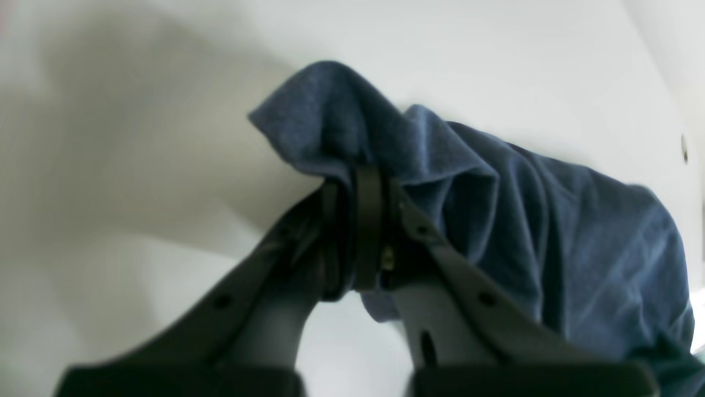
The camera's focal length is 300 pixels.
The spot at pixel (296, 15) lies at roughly 147 millimeters from the camera.
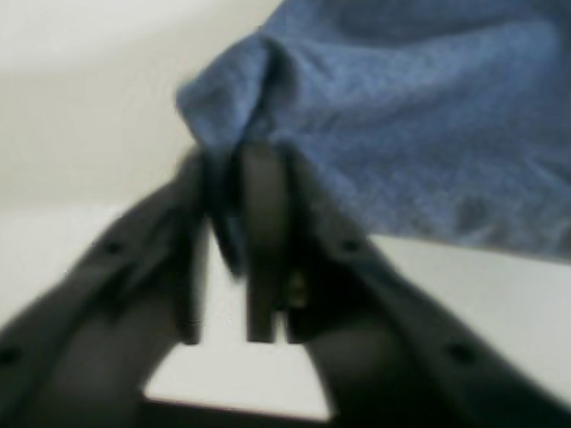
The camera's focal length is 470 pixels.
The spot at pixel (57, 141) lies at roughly 209 millimeters from the camera.
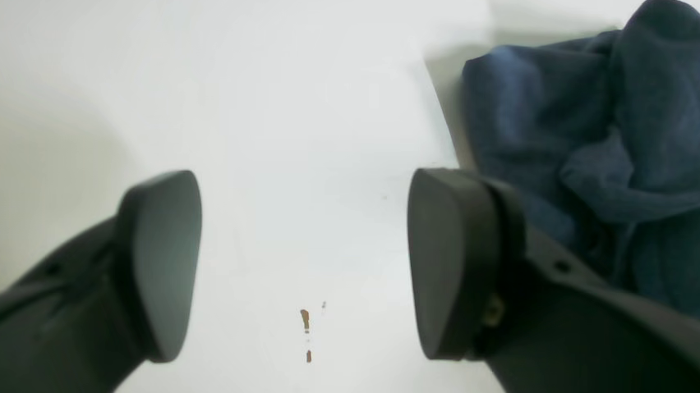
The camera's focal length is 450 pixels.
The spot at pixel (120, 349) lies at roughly 81 millimeters from the camera.
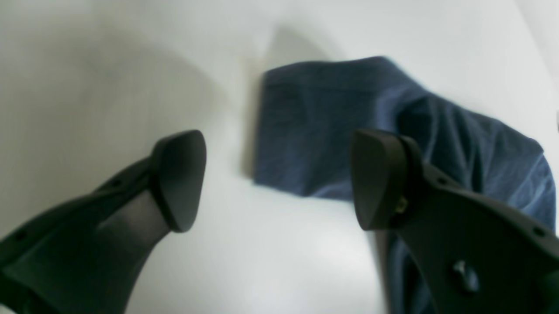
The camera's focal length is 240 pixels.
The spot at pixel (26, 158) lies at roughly 96 millimeters from the camera.
